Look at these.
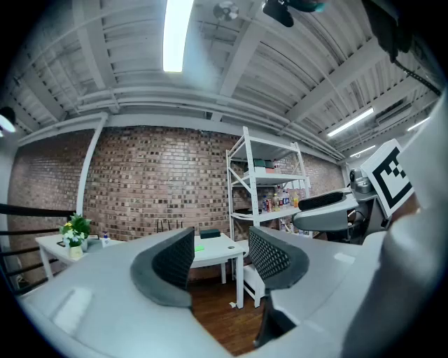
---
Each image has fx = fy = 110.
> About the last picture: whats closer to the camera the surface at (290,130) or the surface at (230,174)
surface at (230,174)
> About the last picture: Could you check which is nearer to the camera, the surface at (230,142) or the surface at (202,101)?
surface at (202,101)
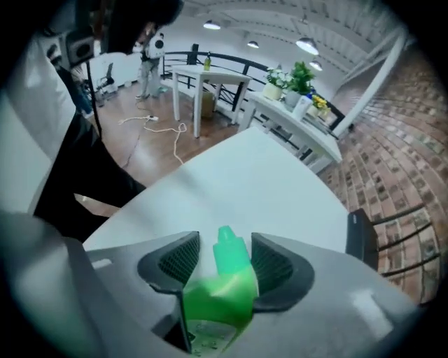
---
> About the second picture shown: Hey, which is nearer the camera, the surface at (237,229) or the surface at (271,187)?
surface at (237,229)
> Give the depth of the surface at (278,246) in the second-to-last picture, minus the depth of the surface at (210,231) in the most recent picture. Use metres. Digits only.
-0.05
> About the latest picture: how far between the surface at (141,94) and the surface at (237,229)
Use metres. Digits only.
2.26
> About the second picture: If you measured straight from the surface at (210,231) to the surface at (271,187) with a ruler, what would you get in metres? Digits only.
0.12
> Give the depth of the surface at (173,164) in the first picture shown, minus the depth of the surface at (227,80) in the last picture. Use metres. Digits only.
0.63
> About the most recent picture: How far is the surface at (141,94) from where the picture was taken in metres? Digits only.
1.17
